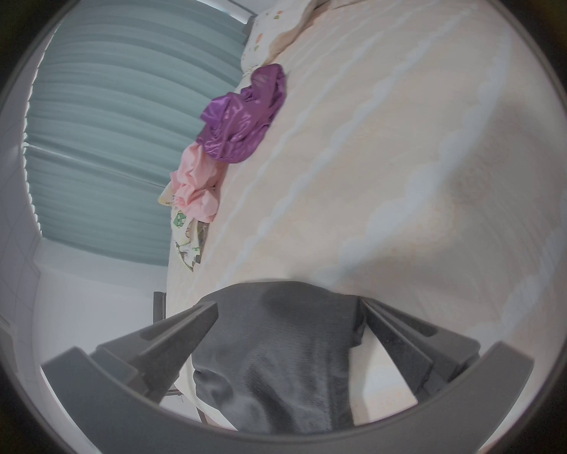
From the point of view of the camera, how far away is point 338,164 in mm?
108

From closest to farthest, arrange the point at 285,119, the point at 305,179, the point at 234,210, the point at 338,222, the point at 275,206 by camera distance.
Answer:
the point at 338,222 → the point at 305,179 → the point at 275,206 → the point at 285,119 → the point at 234,210

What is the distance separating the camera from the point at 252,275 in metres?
0.16

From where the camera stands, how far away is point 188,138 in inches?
46.41

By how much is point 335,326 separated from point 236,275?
14.4cm

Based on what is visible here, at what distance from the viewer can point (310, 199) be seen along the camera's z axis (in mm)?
122

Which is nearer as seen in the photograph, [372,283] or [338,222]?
[372,283]

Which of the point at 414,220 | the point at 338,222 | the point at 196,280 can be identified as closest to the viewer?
the point at 414,220

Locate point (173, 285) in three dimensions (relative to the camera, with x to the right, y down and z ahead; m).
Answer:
(-0.555, 0.293, 0.649)

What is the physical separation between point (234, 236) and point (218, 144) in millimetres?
186

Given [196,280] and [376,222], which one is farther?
[196,280]

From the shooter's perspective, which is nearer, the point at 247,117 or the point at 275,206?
the point at 275,206

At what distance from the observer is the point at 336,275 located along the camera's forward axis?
92mm

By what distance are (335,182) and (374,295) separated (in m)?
0.08

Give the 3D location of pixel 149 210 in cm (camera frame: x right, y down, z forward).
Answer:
(-163.6, -21.1, 150.1)

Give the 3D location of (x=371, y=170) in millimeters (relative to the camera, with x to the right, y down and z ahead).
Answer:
(57, -37, 88)

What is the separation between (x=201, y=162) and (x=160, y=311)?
268.9 centimetres

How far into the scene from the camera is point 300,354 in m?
0.07

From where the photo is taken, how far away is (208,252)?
290 mm

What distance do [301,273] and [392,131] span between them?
12.1 cm

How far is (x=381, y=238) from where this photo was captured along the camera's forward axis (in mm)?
76

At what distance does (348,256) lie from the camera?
3.50 inches

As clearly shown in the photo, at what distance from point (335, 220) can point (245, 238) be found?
4.73 inches
